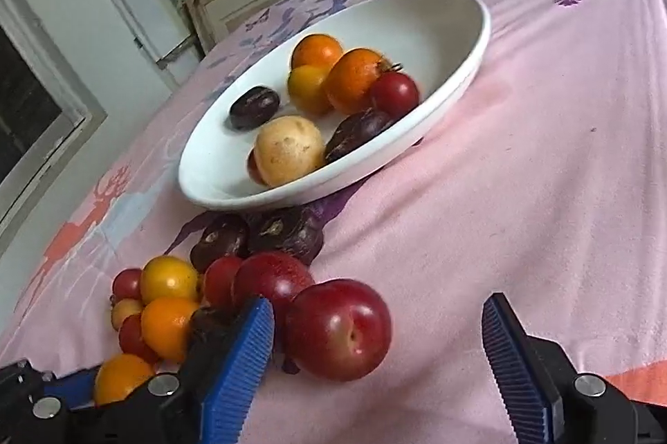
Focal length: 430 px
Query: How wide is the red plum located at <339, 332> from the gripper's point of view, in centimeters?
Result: Just about 4.1cm.
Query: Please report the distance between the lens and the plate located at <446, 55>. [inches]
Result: Somewhere near 11.5in.
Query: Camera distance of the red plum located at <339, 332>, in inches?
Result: Close to 5.6in.
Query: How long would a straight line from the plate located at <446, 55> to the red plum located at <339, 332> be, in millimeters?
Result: About 219mm, straight-line.
